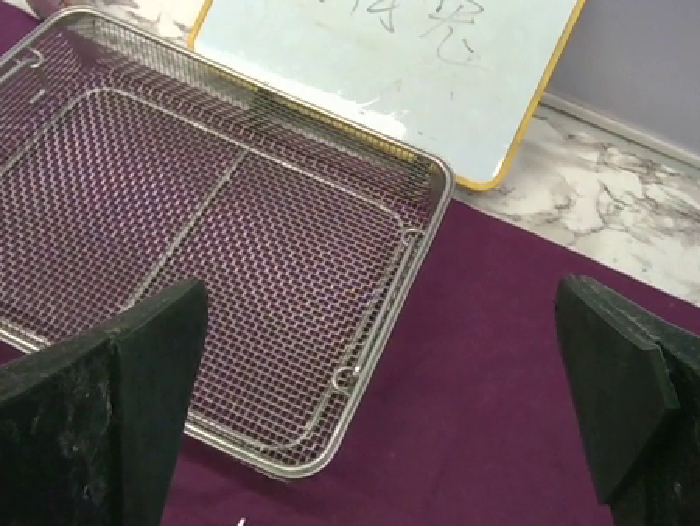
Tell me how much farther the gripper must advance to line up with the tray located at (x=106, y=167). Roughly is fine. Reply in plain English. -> Estimated 26 cm.
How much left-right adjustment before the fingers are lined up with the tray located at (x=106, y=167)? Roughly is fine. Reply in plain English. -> About 23 cm to the left, I think.
